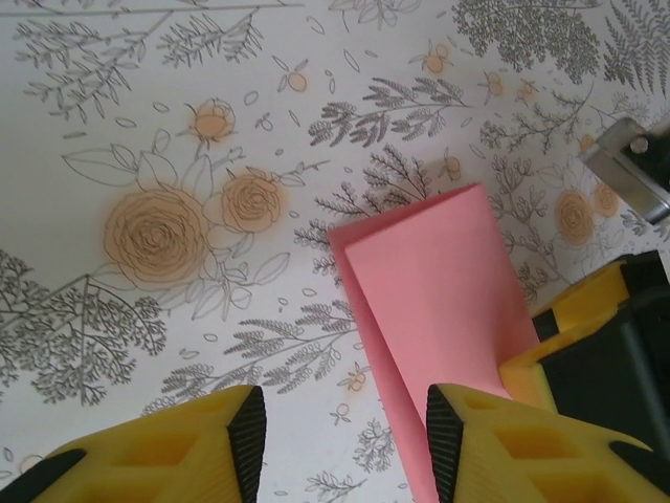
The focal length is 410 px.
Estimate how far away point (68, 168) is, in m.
0.15
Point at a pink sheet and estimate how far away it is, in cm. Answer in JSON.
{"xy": [433, 292], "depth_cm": 19.6}
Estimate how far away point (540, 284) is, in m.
0.26
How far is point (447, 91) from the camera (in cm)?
24.0
